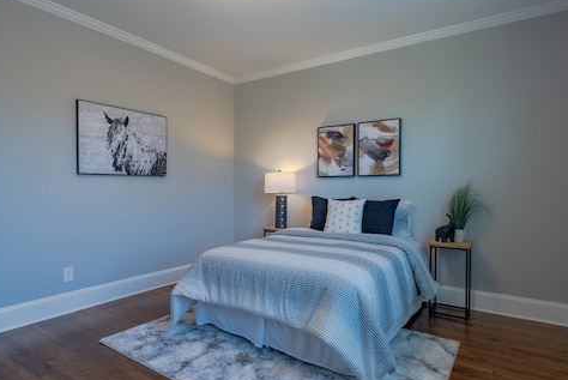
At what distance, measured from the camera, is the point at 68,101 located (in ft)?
9.67

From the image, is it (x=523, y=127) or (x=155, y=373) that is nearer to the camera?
(x=155, y=373)

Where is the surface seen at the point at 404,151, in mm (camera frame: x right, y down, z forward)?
(1207, -385, 3699)

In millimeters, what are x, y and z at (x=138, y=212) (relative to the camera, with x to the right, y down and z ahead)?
(-1557, 244, 3578)

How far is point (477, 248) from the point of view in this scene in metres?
3.37

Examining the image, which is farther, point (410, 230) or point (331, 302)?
point (410, 230)

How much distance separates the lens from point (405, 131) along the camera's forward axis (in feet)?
12.1

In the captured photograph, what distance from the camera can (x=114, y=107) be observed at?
329 centimetres

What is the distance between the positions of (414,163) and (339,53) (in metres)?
1.48

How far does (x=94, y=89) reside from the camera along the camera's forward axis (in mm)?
3141

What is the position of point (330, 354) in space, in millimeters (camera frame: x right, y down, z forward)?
(267, 982, 2088)

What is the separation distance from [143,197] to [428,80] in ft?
10.3

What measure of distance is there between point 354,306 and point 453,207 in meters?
1.82

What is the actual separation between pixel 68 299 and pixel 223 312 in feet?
4.98

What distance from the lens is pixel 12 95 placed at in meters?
2.58

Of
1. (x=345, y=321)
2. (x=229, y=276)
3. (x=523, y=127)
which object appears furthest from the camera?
(x=523, y=127)

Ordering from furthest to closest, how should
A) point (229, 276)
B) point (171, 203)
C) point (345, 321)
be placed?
point (171, 203) > point (229, 276) > point (345, 321)

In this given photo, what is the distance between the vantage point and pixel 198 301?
8.33 ft

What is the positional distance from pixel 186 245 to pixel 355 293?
2678 millimetres

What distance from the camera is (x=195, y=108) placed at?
427 centimetres

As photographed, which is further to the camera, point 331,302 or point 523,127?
point 523,127

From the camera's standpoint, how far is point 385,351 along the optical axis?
192 centimetres

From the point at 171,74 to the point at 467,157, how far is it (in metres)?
3.19
